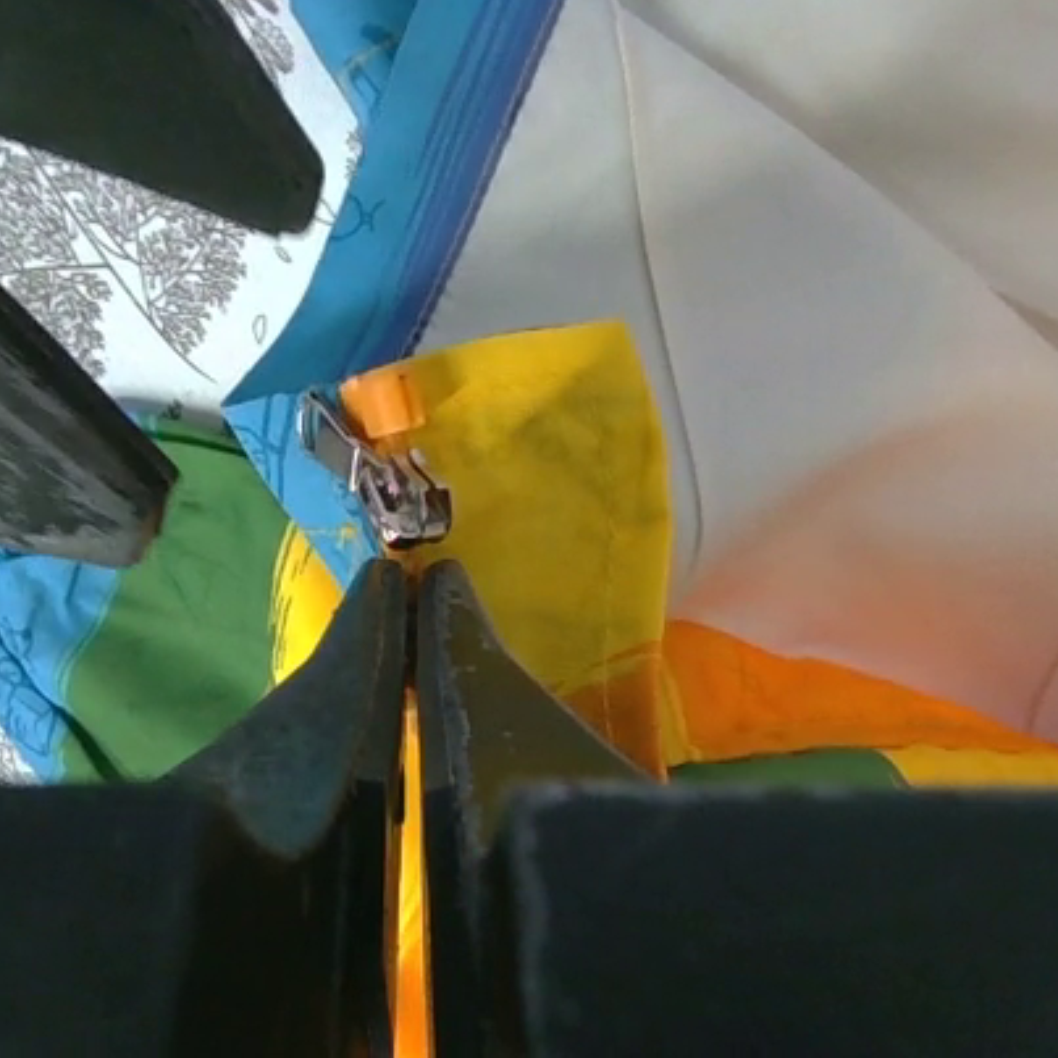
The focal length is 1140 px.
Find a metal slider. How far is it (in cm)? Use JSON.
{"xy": [389, 481], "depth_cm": 14.1}
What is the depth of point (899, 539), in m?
0.187
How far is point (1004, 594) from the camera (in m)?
0.184
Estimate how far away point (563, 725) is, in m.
0.090
